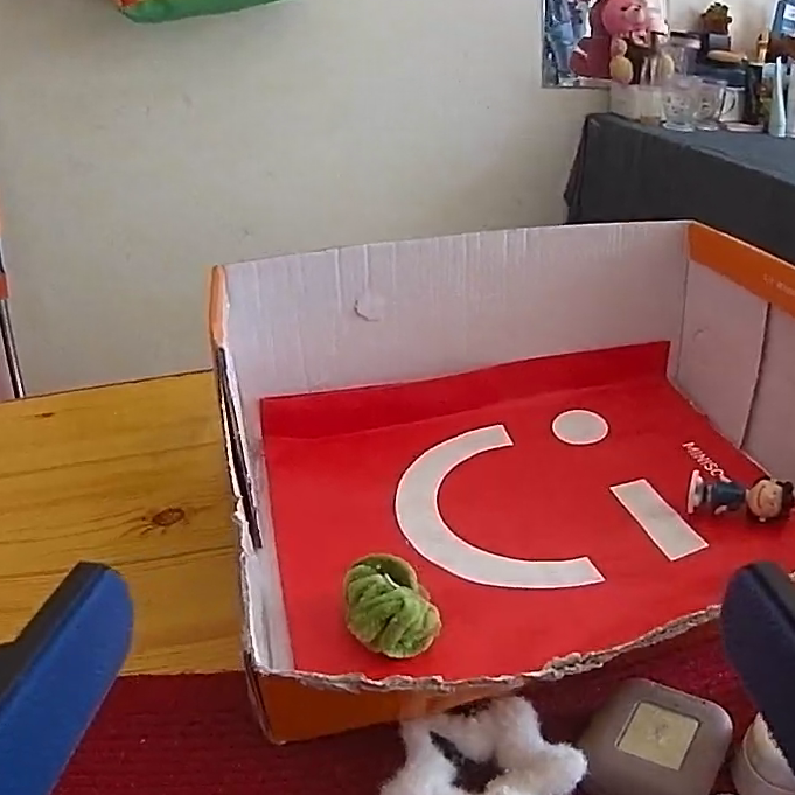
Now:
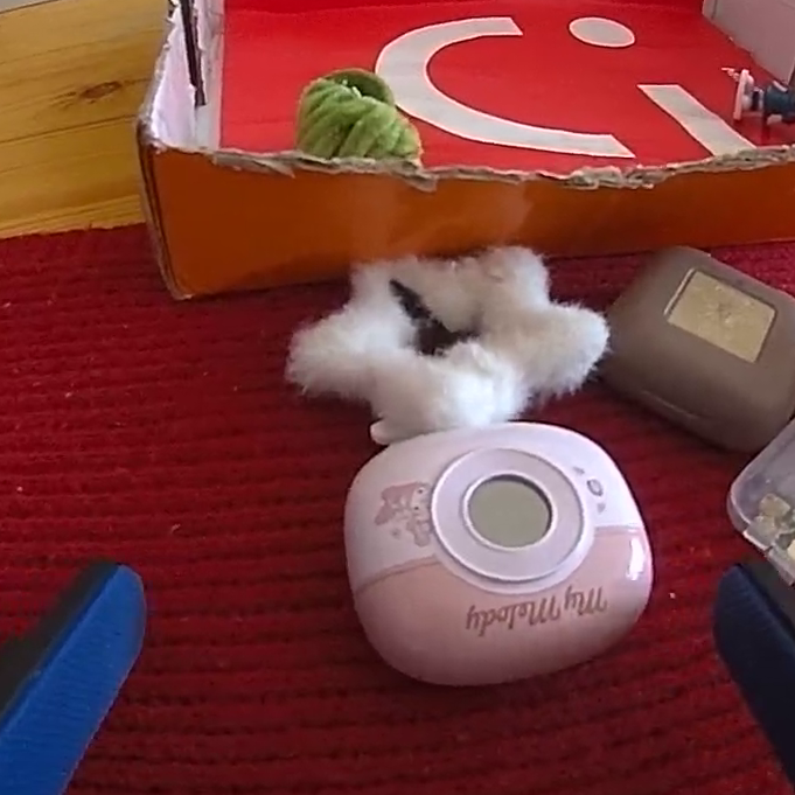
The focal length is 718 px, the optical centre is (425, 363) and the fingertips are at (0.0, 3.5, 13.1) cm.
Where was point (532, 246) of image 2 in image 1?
[525, 695]
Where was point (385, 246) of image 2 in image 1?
[423, 712]
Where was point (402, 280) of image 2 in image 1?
[438, 732]
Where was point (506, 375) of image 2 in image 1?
out of view
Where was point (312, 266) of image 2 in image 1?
[370, 724]
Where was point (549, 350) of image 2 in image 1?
[550, 782]
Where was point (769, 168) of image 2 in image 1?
[688, 632]
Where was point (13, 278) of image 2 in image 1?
[140, 716]
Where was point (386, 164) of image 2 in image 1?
[420, 679]
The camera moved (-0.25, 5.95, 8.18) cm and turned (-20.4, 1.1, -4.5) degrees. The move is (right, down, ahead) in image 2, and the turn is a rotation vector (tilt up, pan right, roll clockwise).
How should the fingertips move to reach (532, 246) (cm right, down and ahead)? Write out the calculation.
In image 1: (525, 695)
Lens distortion: too large to triangulate
Depth ≈ 17.7 cm
Right of the camera = (x - centre x) × depth / focal length = (532 - 425) × 17.7 / 718 = 2.6 cm
Down from the camera = (y - centre y) × depth / focal length = (246 - 363) × 17.7 / 718 = -2.9 cm
Offset = (right, down, depth) - fingertips = (2.6, -2.9, 17.7) - (0.0, 3.5, 13.1) = (2.6, -6.4, 4.6) cm
Between the fingers? no
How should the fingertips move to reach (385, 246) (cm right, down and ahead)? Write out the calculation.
In image 1: (423, 712)
Lens distortion: too large to triangulate
Depth ≈ 16.5 cm
Right of the camera = (x - centre x) × depth / focal length = (385 - 425) × 16.5 / 718 = -0.9 cm
Down from the camera = (y - centre y) × depth / focal length = (246 - 363) × 16.5 / 718 = -2.7 cm
Offset = (right, down, depth) - fingertips = (-0.9, -2.7, 16.5) - (0.0, 3.5, 13.1) = (-0.9, -6.2, 3.4) cm
Between the fingers? no
